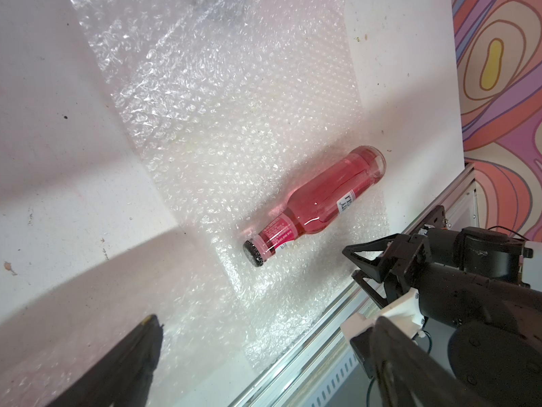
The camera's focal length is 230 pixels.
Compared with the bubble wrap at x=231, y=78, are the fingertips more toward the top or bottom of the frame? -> Bottom.
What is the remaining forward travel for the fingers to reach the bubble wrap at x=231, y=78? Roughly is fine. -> 20 cm.
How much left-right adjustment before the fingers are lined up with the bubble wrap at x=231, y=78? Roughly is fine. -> Left: 3 cm.
